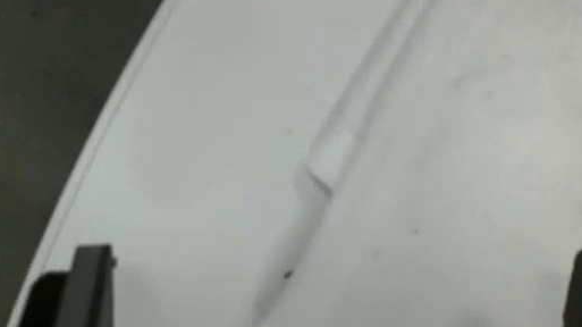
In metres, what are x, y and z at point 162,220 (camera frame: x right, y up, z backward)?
(-0.027, -0.012, -0.171)

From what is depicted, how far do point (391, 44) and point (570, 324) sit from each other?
0.065 metres

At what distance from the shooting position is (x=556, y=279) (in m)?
0.186

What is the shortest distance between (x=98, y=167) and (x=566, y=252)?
0.101 meters

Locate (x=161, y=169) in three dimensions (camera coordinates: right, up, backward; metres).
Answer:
(-0.027, -0.001, -0.170)

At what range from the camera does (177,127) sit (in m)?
0.169

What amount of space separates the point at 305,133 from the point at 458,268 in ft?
0.144

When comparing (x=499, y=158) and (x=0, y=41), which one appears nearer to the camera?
(x=499, y=158)

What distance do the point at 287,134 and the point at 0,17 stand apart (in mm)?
824

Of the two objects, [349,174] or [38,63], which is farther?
[38,63]

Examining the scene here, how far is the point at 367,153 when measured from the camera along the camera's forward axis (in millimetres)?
176

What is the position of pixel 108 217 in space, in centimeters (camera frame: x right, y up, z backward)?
(-3.8, -1.1, -16.9)

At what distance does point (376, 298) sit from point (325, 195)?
25mm

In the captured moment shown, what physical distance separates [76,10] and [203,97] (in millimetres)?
802

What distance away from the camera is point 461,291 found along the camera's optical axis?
0.599ft

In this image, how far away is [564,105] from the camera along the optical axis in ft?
0.595

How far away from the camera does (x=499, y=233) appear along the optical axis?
0.599ft

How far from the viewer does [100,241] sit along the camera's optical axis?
169mm

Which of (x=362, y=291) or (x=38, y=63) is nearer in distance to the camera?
(x=362, y=291)

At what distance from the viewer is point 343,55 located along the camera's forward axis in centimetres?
17.3

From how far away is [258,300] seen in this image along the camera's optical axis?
0.578ft
